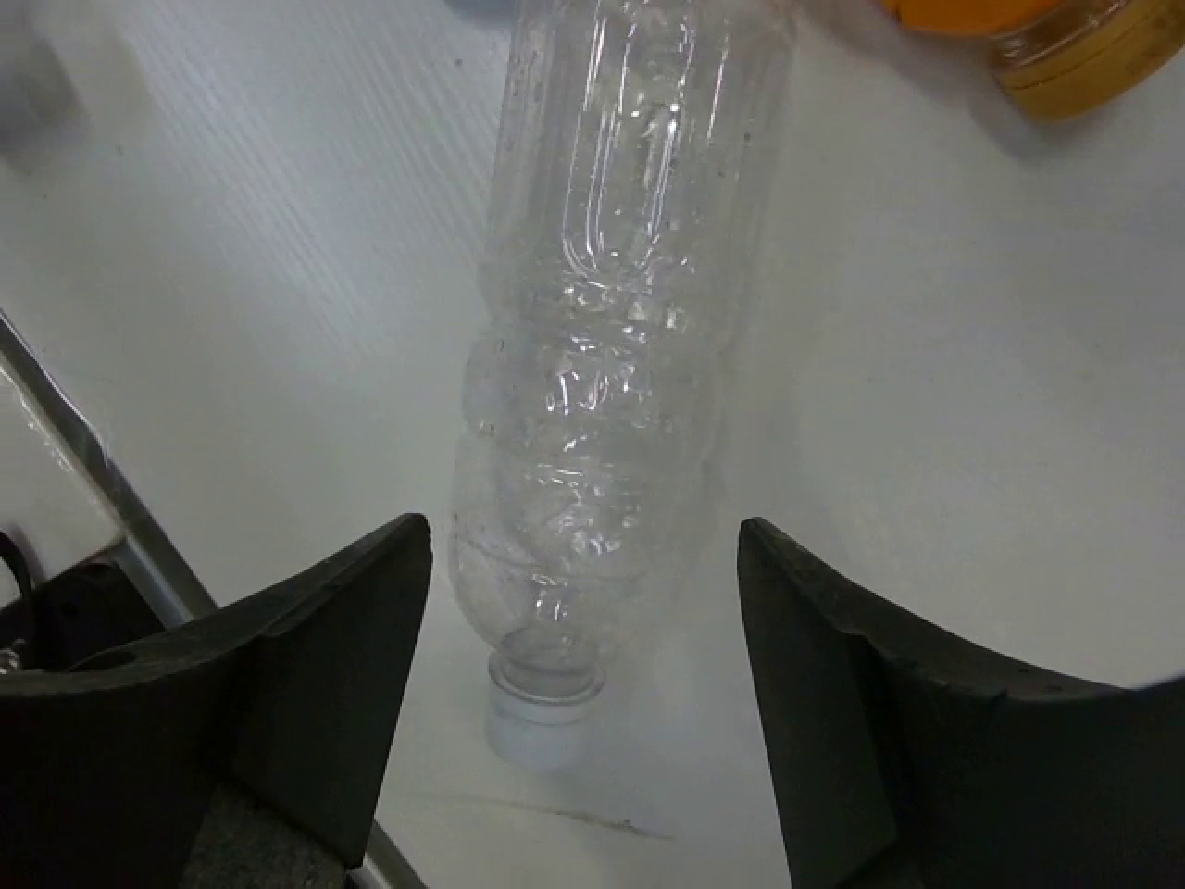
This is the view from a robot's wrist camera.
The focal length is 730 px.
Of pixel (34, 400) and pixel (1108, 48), pixel (1108, 48) is higher.
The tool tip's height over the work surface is 72 millimetres.
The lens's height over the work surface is 213 millimetres.
